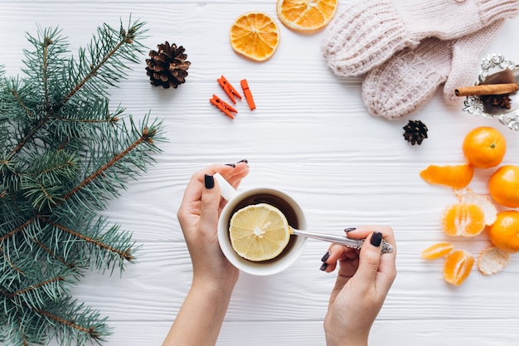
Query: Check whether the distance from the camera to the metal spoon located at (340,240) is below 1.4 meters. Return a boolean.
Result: True
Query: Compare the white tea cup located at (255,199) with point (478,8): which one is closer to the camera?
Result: The white tea cup located at (255,199).
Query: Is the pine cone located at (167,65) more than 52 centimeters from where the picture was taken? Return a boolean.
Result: True
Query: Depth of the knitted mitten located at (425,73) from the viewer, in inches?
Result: 33 inches.
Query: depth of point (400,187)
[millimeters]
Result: 841 millimeters.
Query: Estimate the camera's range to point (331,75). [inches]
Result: 33 inches.
